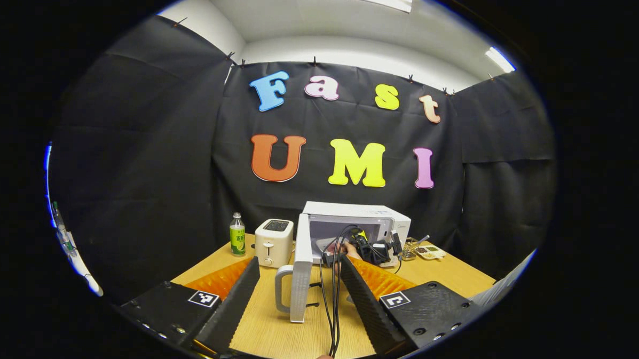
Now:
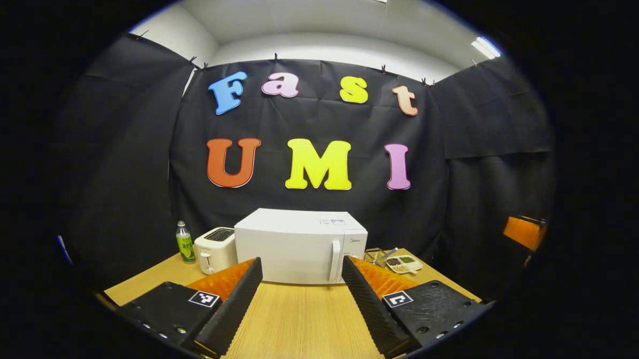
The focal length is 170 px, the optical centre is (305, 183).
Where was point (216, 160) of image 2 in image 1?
[261, 155]
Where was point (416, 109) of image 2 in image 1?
[438, 117]
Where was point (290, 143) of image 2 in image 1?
[332, 142]
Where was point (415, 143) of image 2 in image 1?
[438, 147]
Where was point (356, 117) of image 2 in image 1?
[389, 122]
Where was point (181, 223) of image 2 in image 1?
[237, 214]
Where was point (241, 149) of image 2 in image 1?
[287, 146]
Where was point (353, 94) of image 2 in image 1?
[387, 101]
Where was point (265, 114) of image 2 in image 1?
[309, 114]
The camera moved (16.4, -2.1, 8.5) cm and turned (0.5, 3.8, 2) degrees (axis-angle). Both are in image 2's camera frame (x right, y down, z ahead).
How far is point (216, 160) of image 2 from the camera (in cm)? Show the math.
Match in image 1: (261, 155)
Lens distortion: too large to triangulate
Depth by eye ≈ 80.4 cm
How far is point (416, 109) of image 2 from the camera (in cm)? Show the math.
Match in image 1: (438, 117)
Lens distortion: too large to triangulate
Depth by eye ≈ 83.4 cm
